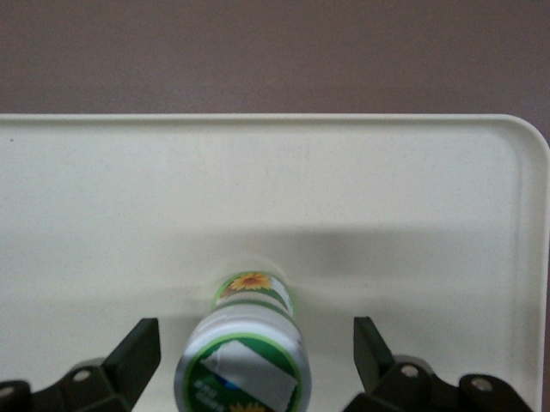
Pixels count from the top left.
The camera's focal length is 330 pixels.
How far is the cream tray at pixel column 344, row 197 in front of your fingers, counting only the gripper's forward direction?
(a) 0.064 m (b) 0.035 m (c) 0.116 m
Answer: (a) 0.064 m
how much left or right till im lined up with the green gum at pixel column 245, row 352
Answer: left: 0.003 m
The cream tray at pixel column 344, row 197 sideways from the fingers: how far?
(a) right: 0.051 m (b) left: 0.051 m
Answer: (a) right: 0.051 m
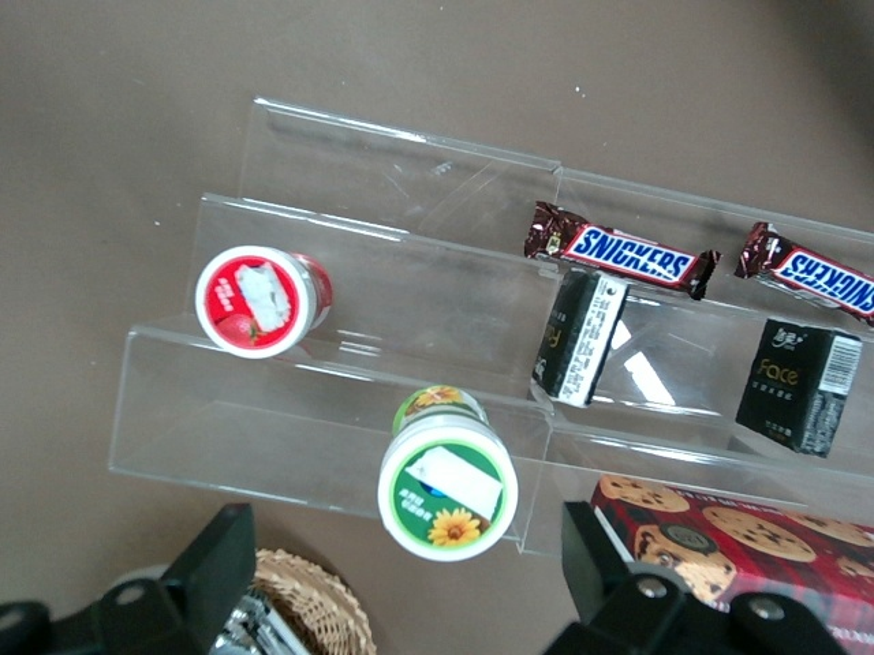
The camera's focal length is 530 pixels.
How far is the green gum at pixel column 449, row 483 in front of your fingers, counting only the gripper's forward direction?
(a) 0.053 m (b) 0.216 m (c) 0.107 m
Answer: (a) 0.053 m
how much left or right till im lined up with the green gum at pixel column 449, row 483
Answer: right: 0.012 m
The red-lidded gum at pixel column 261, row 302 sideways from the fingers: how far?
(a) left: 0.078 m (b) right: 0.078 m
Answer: (a) left: 0.078 m
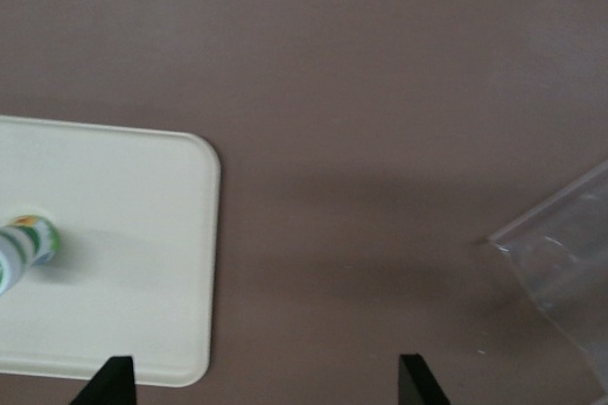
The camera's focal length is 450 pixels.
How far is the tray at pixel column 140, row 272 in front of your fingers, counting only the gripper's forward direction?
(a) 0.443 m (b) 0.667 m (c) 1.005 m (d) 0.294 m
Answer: (d) 0.294 m
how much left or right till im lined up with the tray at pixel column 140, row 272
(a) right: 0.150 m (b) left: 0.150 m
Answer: (b) left: 0.150 m
